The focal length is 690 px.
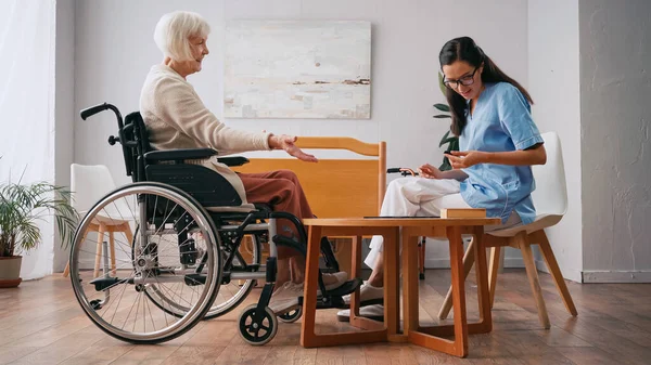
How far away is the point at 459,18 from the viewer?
5137mm

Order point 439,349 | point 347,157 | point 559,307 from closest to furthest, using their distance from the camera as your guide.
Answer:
point 439,349 < point 559,307 < point 347,157

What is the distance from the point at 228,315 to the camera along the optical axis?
276 cm

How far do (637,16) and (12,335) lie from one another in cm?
366

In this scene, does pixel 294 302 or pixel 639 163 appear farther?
pixel 639 163

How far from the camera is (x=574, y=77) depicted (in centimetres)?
412

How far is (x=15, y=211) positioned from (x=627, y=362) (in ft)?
10.8

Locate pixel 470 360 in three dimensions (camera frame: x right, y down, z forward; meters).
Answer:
(0.39, 0.48, 1.85)

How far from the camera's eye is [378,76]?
201 inches

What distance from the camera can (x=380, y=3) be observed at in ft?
16.8

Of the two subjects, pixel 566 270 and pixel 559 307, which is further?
pixel 566 270

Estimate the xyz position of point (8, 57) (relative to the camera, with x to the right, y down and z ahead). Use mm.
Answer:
(-1926, -757, 4188)

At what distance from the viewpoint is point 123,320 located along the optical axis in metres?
2.64

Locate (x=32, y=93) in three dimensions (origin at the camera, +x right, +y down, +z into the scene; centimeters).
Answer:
(-189, -57, 443)

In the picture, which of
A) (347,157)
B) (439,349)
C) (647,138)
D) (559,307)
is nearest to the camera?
(439,349)

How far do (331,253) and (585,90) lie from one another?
2471 millimetres

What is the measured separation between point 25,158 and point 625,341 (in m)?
3.62

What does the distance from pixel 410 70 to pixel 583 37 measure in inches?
54.0

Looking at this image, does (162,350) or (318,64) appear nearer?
(162,350)

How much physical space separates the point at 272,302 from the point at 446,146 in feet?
9.64

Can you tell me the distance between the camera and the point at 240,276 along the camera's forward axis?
6.73 ft

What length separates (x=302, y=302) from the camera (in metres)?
2.13

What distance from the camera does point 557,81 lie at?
4.44m
